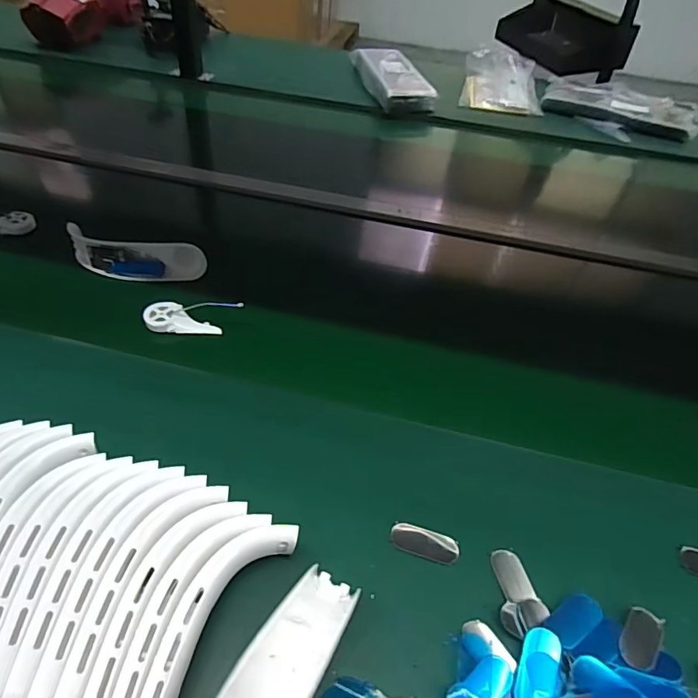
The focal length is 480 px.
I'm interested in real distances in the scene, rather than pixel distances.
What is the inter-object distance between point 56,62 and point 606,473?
1.475 m

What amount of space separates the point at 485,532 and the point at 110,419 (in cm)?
35.8

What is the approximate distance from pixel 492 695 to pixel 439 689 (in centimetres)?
3.7

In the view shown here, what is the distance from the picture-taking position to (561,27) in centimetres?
149.6

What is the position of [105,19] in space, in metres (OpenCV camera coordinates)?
(-0.627, -0.835, 1.253)

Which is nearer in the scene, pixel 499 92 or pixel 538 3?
pixel 499 92

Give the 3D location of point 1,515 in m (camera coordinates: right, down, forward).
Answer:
(-0.271, 0.130, 0.347)

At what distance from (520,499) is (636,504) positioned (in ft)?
0.410

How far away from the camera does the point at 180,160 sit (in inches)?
61.61

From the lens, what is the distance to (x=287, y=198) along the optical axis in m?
0.738

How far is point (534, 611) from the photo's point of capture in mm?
377

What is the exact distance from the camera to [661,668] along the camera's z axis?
1.168 ft

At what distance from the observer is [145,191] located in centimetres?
131.3

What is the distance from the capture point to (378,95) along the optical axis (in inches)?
43.35

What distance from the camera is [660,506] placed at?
47.4 centimetres

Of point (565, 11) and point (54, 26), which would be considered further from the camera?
point (565, 11)

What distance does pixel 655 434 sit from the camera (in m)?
0.600

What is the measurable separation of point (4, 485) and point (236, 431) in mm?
193

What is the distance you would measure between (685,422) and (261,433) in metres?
0.497

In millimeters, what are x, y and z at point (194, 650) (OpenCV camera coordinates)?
(-111, 216, 320)

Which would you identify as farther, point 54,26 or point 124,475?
point 54,26

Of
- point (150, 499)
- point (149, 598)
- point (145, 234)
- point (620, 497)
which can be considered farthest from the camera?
point (145, 234)

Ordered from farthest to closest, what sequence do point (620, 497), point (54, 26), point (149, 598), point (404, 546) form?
point (54, 26)
point (620, 497)
point (404, 546)
point (149, 598)
